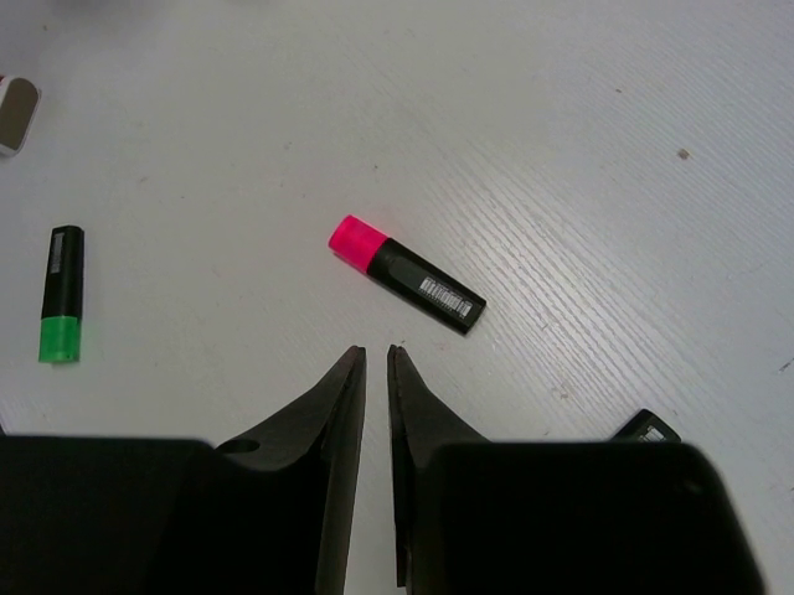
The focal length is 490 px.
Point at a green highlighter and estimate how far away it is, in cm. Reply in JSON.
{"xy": [62, 310], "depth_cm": 35.5}
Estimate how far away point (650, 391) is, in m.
0.27
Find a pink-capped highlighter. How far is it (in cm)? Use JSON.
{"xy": [356, 242], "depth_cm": 30.5}
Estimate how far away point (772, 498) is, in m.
0.24
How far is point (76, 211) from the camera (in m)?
0.39
